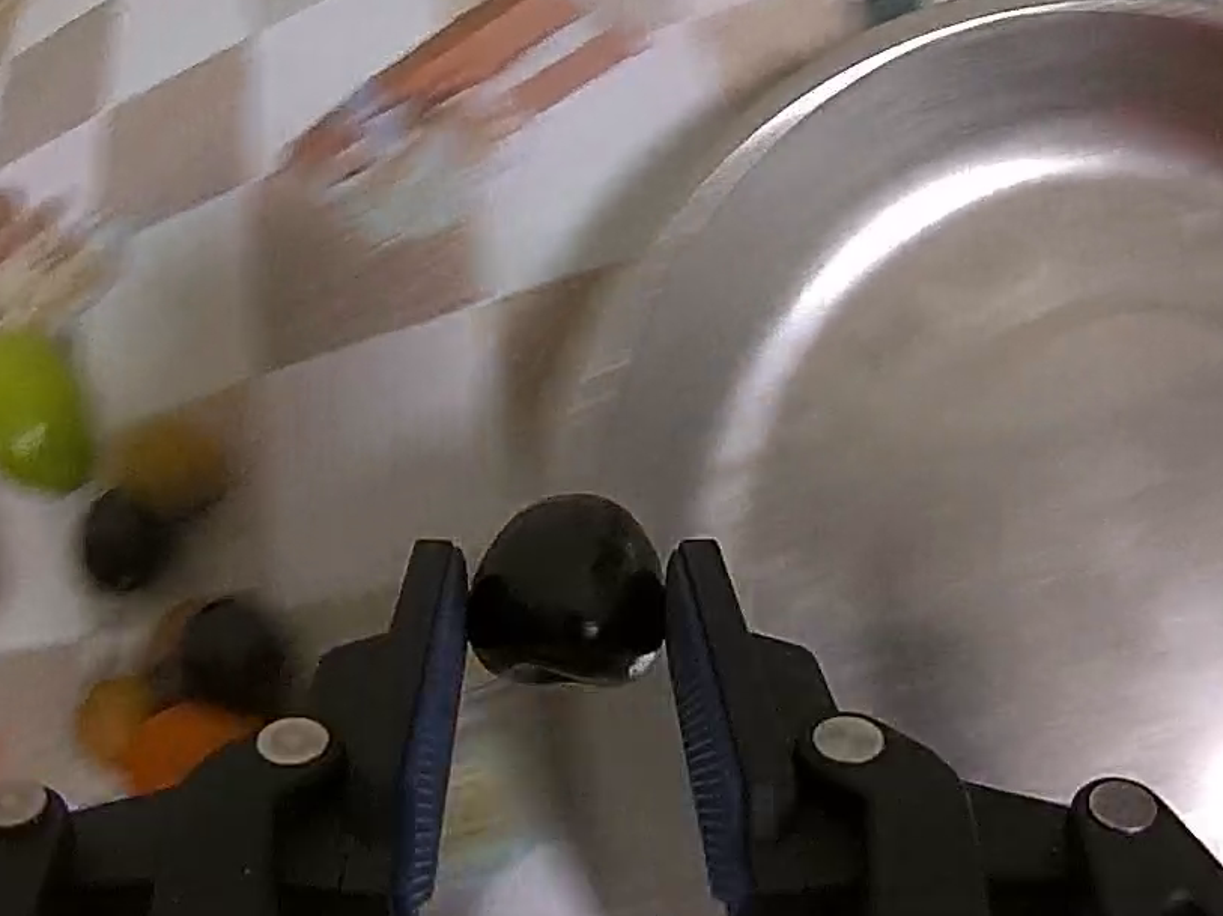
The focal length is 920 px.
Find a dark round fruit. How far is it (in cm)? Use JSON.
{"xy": [563, 603], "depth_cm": 11.6}
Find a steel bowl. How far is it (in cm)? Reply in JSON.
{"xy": [1082, 366], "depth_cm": 16.7}
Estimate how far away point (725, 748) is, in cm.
7.8
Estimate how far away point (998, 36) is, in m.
0.173
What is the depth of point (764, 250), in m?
0.189
